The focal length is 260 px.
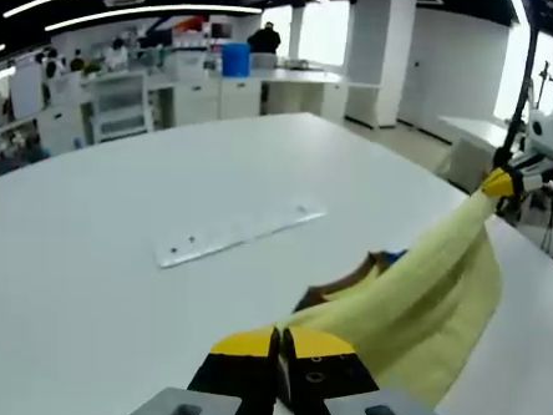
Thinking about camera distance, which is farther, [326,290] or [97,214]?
[97,214]

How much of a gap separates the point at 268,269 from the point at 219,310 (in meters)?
0.091

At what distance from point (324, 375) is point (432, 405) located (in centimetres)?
23.7

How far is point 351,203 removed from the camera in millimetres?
502

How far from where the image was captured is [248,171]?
583mm

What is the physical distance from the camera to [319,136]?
2.717 feet

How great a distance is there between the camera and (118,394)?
0.176 m

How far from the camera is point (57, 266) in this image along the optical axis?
0.296m

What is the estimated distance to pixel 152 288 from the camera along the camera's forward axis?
0.298 metres

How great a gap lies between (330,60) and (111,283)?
222.00 inches

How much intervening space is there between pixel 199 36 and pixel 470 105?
5.606m

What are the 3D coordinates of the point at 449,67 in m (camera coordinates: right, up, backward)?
(2.880, 2.384, -3.296)

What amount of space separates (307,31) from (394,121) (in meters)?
2.967

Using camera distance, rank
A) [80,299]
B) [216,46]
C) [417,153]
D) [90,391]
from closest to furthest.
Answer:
[90,391] → [80,299] → [417,153] → [216,46]

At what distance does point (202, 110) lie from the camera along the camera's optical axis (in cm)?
209.9

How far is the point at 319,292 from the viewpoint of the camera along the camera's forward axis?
311 mm

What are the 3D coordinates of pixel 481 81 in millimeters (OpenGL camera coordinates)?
(3253, 2055, -2917)

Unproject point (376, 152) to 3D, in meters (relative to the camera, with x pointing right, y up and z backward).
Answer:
(0.306, 0.170, -0.760)

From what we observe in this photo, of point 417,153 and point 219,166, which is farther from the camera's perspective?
point 417,153

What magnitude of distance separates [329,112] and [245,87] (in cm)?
111.0

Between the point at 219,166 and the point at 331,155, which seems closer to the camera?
the point at 219,166

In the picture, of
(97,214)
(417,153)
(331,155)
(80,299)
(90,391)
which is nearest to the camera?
(90,391)

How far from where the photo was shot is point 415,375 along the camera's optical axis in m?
0.193
